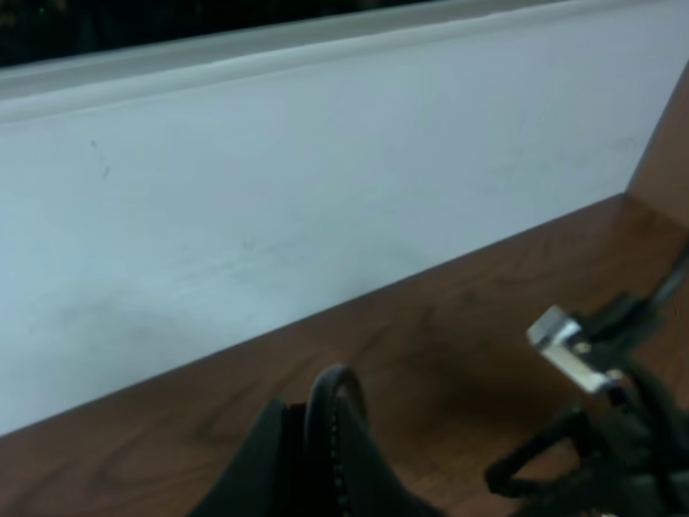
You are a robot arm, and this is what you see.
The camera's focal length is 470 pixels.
1. If you stretched a string from the point at (559, 26) straight to the point at (46, 385), how long would it be? Measure in cm. Number only.
74.5
2. Looking at this photo, what's the depth of the point at (600, 190)? Measure in cm. Number only.
90.9
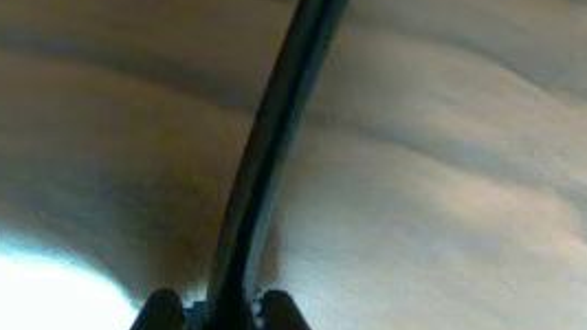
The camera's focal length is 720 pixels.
3. If you stretched a string from the point at (256, 205) straight to the point at (51, 322), how long would it be? Measure in cm. Number only.
3.3
4. Looking at this photo, what's the depth of the point at (256, 205)? Measure in cm. Number only.
9.3
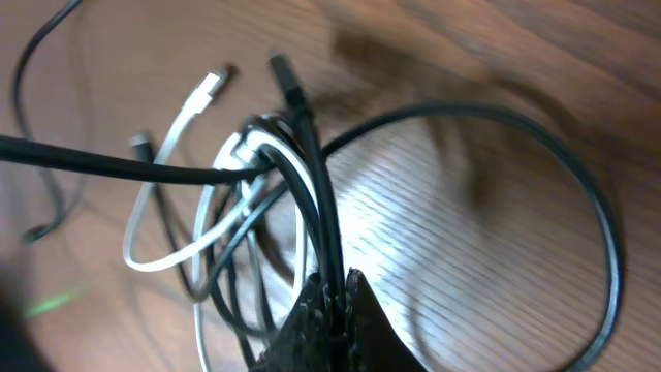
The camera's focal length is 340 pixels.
5. If you stretched a string from the point at (533, 175) straight to the point at (58, 86), how long would it be? Measure in cm. Number only.
32.1
6. Looking at this photo, what's the depth of the point at (227, 30)? Measure in cm. Number only.
18.0
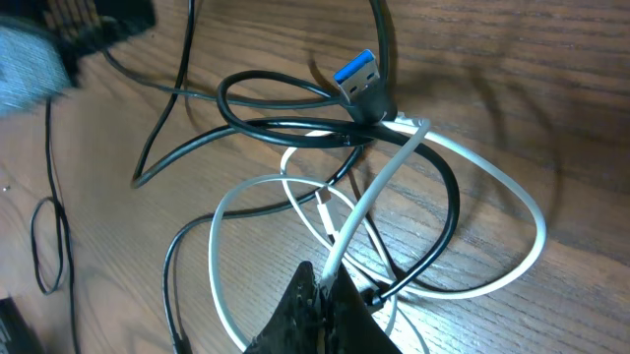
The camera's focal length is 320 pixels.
7. If you stretched a string from the point at (445, 85) straight to the point at (586, 110), how long would it be? Measure in cm. Number only.
5.7
8. Looking at this photo, what's the depth of the point at (176, 59)? Measure in cm. Number only.
27.8
